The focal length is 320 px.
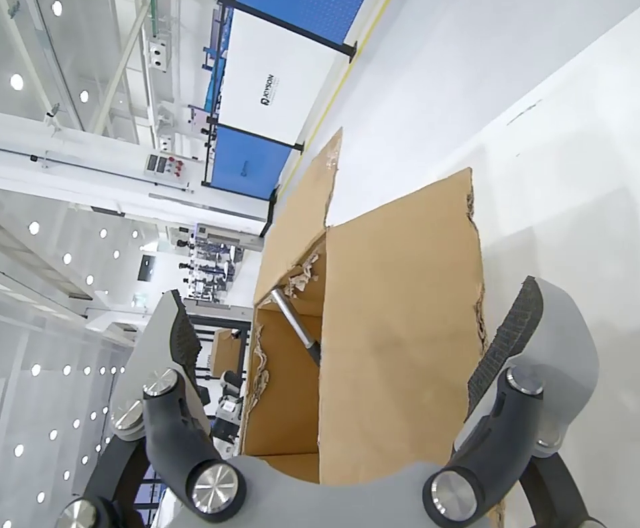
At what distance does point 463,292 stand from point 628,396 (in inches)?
5.21

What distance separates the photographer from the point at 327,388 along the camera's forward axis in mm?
217

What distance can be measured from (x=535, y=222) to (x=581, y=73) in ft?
0.410

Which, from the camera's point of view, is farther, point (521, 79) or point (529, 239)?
point (521, 79)

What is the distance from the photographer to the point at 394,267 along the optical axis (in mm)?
201

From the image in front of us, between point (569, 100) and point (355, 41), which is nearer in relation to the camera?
point (569, 100)

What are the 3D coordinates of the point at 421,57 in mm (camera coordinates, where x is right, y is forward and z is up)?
(561, 1759, 1170)

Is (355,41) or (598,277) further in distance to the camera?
(355,41)

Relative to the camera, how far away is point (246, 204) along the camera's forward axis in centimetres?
481.5

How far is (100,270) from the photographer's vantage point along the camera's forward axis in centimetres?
598.1

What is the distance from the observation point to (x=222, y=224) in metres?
4.795

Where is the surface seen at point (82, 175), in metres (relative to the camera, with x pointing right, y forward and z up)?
(-2.706, 3.771, 1.001)

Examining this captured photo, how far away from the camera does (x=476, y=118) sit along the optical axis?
1256 millimetres

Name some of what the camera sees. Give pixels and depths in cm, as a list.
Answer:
- rod (296, 323): 41.5 cm
- box (395, 305): 19.2 cm

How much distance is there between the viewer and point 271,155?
4292 millimetres

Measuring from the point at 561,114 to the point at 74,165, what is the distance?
15.424ft

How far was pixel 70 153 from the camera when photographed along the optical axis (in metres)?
3.653

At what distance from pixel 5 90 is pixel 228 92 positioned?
2.976 metres
